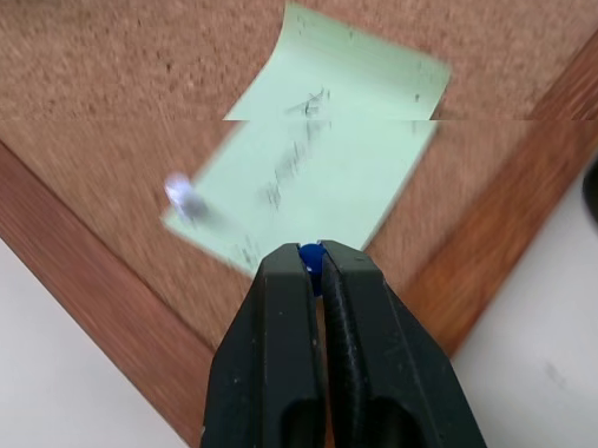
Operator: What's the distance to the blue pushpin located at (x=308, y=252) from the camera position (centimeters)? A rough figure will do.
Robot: 10 centimeters
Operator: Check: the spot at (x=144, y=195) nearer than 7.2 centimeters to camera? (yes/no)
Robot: no
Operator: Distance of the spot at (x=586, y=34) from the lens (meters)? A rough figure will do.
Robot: 0.15 meters
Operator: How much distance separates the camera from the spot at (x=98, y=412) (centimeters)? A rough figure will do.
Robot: 11 centimeters
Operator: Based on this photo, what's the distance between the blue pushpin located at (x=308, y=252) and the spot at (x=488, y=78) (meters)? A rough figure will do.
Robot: 0.09 meters
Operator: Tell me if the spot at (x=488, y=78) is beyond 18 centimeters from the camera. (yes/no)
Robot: no
